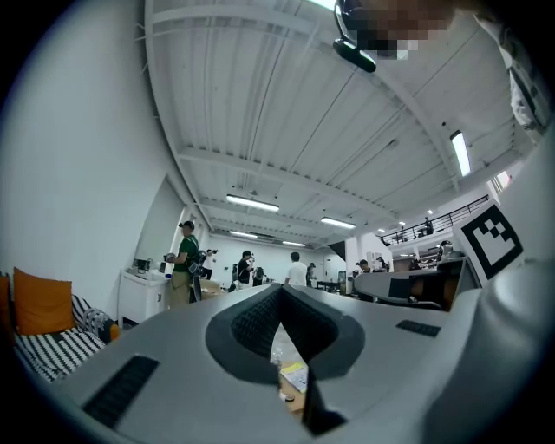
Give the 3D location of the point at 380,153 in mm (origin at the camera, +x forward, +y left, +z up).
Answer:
(1560, -1544, 1024)

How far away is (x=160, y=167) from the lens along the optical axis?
1.552 meters

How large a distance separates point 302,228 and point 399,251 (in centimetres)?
427.4

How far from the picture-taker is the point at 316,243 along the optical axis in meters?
5.226

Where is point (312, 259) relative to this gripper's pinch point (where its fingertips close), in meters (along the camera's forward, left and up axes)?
(5.197, -1.441, -1.608)

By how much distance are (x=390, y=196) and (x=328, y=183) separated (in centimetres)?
163.1

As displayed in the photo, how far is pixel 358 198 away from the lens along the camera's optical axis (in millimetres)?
2677

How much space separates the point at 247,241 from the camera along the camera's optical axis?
5.149 meters

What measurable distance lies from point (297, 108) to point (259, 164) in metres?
1.059

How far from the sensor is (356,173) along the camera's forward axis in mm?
2070

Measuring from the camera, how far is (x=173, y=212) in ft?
8.312

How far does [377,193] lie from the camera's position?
2471 millimetres

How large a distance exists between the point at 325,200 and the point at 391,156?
5.492 feet

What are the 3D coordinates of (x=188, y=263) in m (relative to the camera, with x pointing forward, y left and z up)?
(1.606, 1.275, -0.610)

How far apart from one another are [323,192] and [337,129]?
3.847 ft

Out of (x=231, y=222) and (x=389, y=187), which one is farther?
(x=231, y=222)

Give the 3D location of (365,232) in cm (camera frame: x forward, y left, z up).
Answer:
(403.6, -301.4, -43.0)

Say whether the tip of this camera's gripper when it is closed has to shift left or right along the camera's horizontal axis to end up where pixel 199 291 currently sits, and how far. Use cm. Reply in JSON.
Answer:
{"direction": "left", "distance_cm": 117.6}

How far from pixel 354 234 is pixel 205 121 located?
17.018 ft

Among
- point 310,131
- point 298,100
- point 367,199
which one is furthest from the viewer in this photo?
point 367,199

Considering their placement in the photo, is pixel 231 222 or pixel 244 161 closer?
pixel 244 161

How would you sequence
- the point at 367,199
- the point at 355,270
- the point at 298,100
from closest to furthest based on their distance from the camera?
the point at 298,100
the point at 367,199
the point at 355,270

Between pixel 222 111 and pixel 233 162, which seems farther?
pixel 233 162

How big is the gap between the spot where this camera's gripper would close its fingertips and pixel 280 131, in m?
1.880

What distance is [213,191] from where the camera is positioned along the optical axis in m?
3.042

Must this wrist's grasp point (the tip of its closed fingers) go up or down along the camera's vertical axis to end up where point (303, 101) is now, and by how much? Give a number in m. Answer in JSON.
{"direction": "up", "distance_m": 1.356}

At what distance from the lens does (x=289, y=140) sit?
1.649 meters
